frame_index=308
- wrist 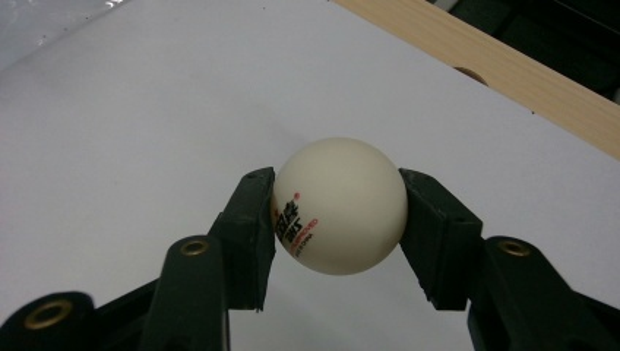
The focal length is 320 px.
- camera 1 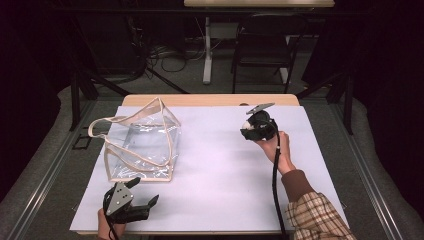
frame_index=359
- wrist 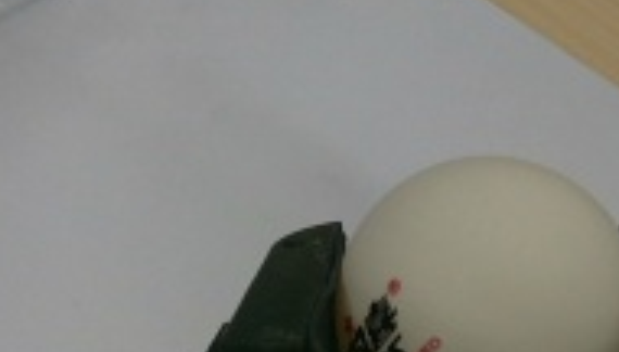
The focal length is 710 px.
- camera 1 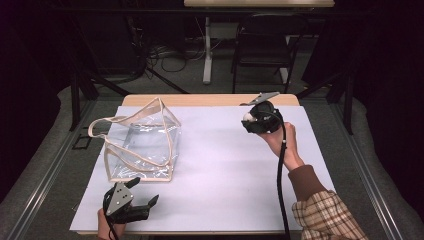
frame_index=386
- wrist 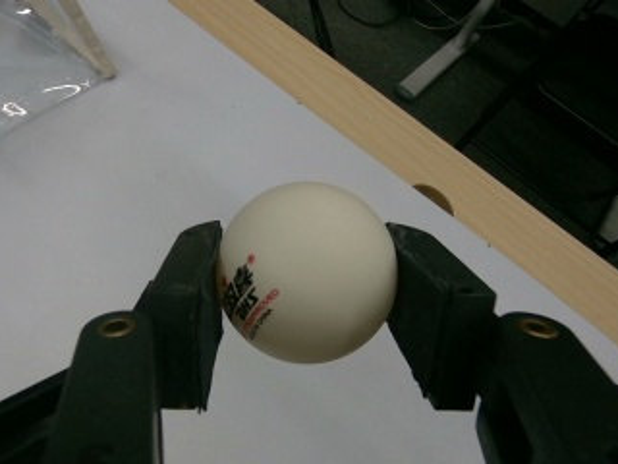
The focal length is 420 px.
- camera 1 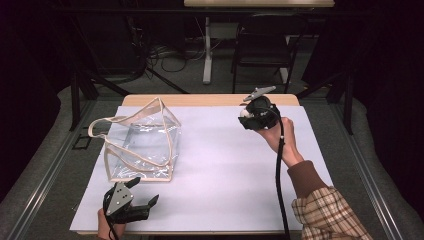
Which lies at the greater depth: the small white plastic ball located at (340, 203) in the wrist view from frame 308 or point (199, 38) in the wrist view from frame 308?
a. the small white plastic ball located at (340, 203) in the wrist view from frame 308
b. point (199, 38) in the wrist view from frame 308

b. point (199, 38) in the wrist view from frame 308

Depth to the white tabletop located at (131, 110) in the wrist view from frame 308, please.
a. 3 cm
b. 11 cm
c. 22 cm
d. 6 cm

c. 22 cm

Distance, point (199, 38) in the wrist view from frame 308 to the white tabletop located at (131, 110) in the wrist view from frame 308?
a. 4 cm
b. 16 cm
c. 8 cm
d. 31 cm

c. 8 cm

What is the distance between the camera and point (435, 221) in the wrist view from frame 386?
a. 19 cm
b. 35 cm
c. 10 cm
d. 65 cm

b. 35 cm

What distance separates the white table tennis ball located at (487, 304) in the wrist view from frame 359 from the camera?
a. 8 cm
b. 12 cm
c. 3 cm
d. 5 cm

a. 8 cm

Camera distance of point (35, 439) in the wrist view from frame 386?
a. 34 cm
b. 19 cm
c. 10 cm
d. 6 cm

d. 6 cm

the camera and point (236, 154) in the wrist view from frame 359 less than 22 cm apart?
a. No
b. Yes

a. No

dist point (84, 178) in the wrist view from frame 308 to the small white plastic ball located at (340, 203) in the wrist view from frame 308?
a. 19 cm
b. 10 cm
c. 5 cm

a. 19 cm

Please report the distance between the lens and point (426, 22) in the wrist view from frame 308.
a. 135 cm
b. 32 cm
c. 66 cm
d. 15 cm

b. 32 cm

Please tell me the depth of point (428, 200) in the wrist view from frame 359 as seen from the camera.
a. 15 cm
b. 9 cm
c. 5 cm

b. 9 cm

